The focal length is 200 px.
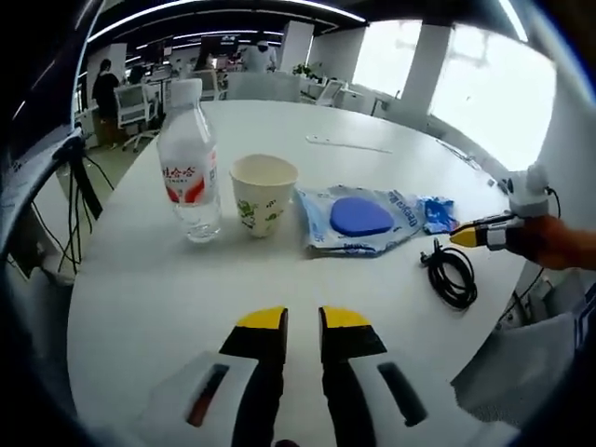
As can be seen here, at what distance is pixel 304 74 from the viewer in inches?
103.15

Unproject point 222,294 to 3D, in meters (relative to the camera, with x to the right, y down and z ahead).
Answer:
(-0.081, 0.072, 0.173)

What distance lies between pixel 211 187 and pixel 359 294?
0.191 metres

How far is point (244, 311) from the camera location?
16.6 centimetres

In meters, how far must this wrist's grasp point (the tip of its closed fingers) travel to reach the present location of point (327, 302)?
0.077

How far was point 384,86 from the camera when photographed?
286.7cm

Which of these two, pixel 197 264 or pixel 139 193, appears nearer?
pixel 197 264

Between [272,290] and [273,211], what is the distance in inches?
3.22

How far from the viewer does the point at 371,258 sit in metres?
0.242

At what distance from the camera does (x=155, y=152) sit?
35.0 cm

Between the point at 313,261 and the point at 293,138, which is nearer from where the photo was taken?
the point at 313,261

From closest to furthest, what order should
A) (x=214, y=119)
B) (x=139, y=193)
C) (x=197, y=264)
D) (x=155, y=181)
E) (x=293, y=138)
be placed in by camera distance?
(x=197, y=264) < (x=139, y=193) < (x=155, y=181) < (x=293, y=138) < (x=214, y=119)

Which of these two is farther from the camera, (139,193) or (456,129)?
(456,129)

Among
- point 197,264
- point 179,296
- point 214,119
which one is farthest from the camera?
point 214,119

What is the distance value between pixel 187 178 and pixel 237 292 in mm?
118

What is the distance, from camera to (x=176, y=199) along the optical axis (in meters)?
0.160

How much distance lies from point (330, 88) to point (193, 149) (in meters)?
2.556

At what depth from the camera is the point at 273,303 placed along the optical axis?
179 mm

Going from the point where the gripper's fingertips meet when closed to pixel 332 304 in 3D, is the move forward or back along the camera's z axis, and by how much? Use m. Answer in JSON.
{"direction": "forward", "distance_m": 0.065}

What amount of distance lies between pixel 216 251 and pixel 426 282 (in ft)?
0.897

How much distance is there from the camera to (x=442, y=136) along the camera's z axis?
2.015m

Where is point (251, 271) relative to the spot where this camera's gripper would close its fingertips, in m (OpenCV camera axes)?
(-0.053, 0.002, 0.076)

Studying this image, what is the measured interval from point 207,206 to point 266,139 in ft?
1.119

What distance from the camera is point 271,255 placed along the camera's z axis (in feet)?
0.720

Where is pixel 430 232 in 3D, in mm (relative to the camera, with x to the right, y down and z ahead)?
(229, 19, 302)

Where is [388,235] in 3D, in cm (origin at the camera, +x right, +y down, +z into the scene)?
(12.7, 2.0, 27.4)

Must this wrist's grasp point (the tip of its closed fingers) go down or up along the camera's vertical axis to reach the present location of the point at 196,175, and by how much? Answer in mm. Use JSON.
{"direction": "up", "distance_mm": 91}
